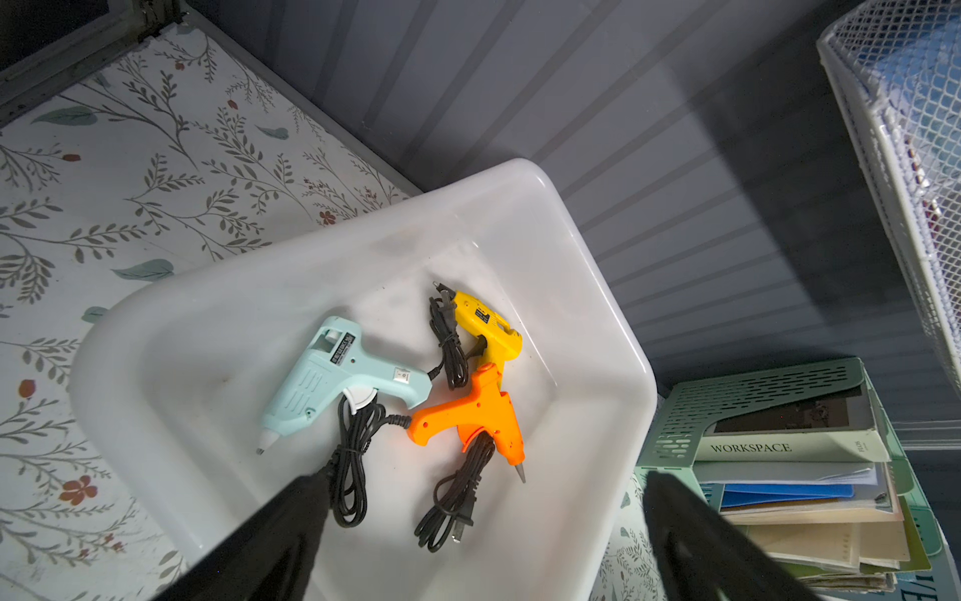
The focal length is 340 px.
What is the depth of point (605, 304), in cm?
39.1
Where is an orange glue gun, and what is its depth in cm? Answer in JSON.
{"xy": [482, 411], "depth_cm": 33.8}
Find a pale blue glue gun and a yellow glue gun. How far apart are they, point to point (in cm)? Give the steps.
Pale blue glue gun: pixel (335, 370), depth ≈ 28.0 cm
Yellow glue gun: pixel (478, 320), depth ≈ 38.7 cm
Difference in the image plane ≈ 12.3 cm
Depth difference = 38.7 - 28.0 = 10.7 cm
Distance = sqrt(difference in the image plane^2 + depth difference^2) = sqrt(12.3^2 + 10.7^2) = 16.3 cm
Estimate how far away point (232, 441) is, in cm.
24.8
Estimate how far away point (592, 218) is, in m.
0.438
